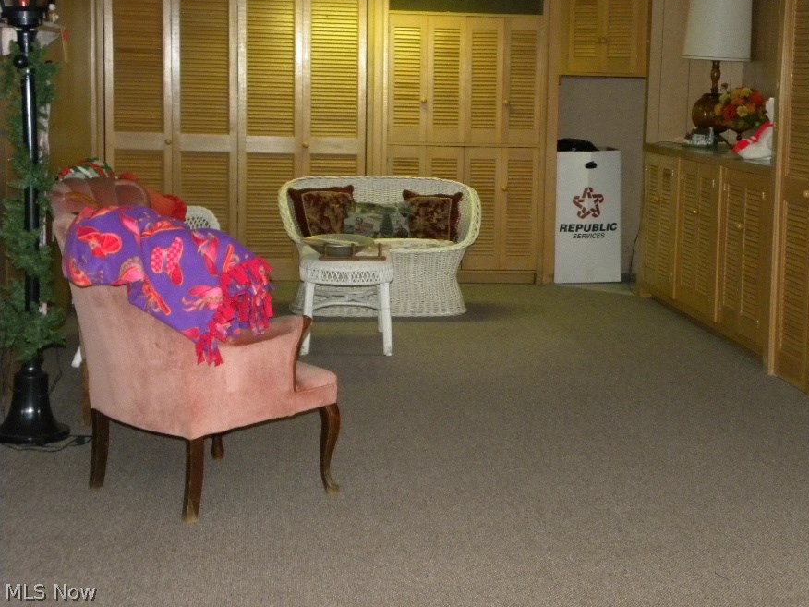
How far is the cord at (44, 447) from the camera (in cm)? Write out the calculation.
Edge pixels: (0, 445), (89, 435)
Actual size ≈ 33.3 cm
Apparent size = √((89 − 0)² + (445 − 435)²) = 90 px
Focal length ≈ 1590 px
Depth = focal length × actual size ÷ apparent size = 1590 × 33.3 ÷ 90 = 588.3 cm
